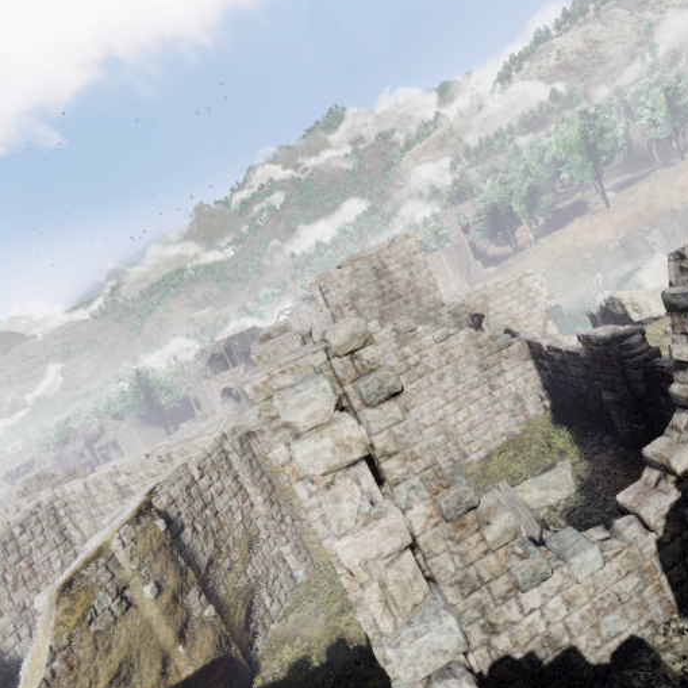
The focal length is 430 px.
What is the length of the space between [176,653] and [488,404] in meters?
12.9

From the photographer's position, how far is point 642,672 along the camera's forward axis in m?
7.70

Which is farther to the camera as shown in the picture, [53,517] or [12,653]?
[53,517]

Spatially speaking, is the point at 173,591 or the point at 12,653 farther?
the point at 12,653

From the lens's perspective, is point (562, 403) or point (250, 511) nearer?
point (250, 511)

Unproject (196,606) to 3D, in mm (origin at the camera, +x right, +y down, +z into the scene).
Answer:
(-3949, 7136, 12334)

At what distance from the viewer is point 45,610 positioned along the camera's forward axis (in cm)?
973

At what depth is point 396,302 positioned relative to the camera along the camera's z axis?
21.5m

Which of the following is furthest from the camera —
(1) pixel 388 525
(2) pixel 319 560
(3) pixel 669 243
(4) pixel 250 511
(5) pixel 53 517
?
(3) pixel 669 243

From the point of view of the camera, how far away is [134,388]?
78.9 meters

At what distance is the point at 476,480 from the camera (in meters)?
16.0

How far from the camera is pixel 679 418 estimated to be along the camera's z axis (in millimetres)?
8723

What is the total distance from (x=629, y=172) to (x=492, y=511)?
295ft

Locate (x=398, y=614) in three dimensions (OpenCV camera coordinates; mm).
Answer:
(567, 2742, 4425)

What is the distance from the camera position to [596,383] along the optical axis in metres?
13.7

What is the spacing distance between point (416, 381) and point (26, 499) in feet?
59.8

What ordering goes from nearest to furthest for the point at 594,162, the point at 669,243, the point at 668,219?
the point at 669,243, the point at 668,219, the point at 594,162

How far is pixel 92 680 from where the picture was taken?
9917 millimetres

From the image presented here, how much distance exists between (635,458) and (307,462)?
39.9 ft

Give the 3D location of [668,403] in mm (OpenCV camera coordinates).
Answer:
(9293, 1704, 11678)

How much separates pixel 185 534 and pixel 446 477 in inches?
358

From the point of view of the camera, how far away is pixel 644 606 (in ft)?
26.4

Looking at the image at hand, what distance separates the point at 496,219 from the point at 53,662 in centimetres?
6255
